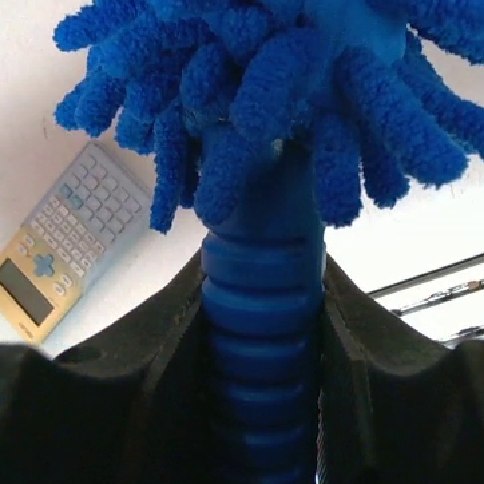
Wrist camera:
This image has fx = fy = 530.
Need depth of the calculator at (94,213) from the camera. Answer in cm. 41.6 centimetres
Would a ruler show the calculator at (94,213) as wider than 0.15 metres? no
